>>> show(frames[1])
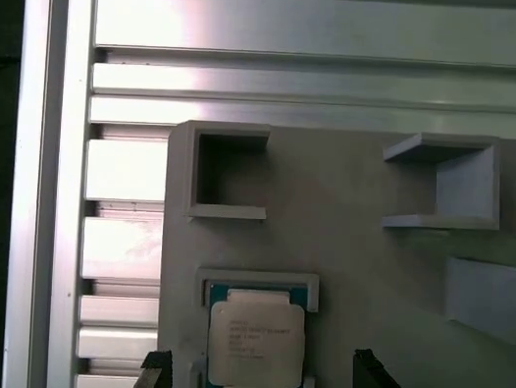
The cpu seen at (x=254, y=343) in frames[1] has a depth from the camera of 7 in.
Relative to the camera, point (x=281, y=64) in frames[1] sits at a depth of 8 in.
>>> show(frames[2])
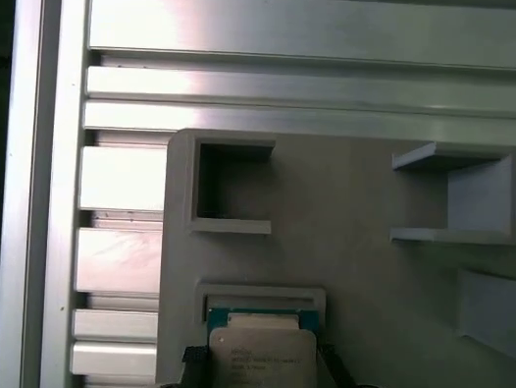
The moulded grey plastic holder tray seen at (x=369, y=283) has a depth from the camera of 7 in.
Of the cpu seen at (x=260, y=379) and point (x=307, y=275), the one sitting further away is point (x=307, y=275).
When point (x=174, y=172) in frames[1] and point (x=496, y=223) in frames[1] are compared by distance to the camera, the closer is point (x=496, y=223) in frames[1].
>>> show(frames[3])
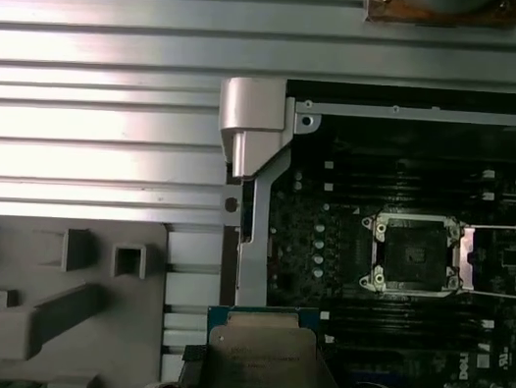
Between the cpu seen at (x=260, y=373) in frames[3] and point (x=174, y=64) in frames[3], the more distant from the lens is point (x=174, y=64) in frames[3].
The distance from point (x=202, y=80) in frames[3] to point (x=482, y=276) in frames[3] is 13 in.
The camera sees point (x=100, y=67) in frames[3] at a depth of 15 in.
